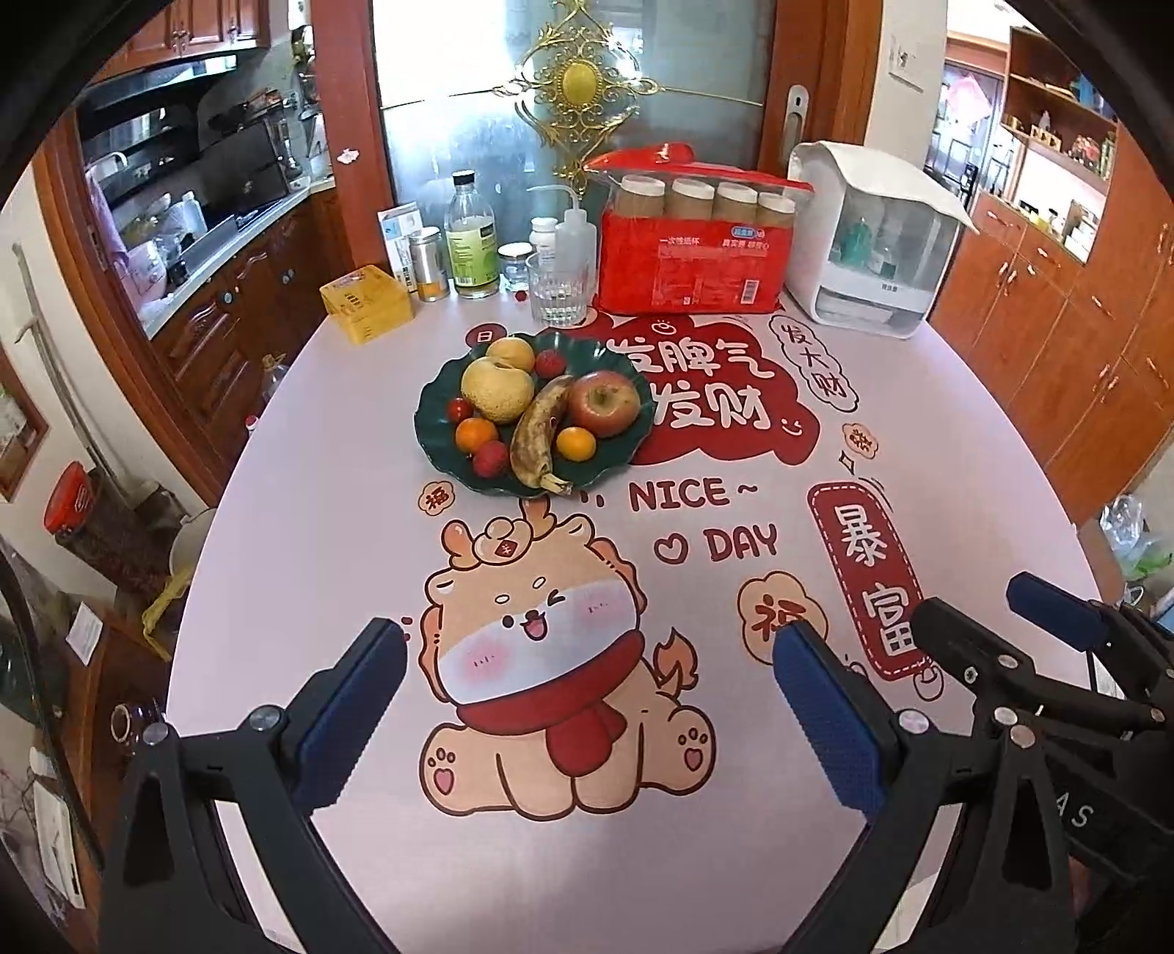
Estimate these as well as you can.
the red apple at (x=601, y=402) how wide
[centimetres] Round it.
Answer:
7 cm
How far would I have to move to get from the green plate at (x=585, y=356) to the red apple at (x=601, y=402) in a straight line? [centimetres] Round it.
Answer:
12 cm
